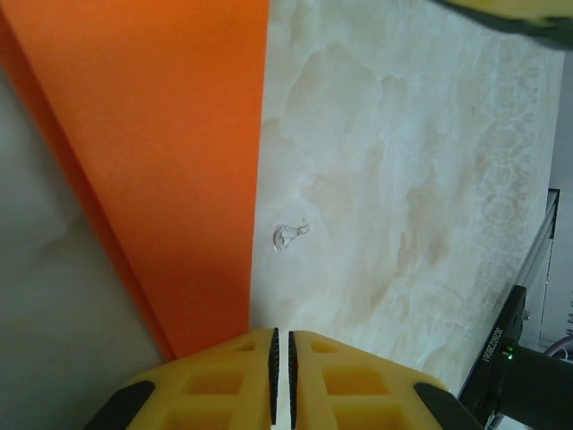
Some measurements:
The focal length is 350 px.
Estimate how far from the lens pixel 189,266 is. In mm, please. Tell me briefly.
The distance between the lens and pixel 189,266 is 72mm.
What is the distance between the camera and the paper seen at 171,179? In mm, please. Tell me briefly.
The distance from the camera to the paper seen at 171,179 is 66mm.
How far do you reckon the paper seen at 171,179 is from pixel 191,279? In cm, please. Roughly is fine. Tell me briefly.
The actual distance between the paper seen at 171,179 and pixel 191,279 is close to 2cm.
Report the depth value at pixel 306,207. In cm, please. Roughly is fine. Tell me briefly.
The distance from the camera to pixel 306,207 is 10cm.
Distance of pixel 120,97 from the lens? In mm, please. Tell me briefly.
Pixel 120,97 sits 57mm from the camera.
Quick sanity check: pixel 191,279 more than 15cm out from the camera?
No
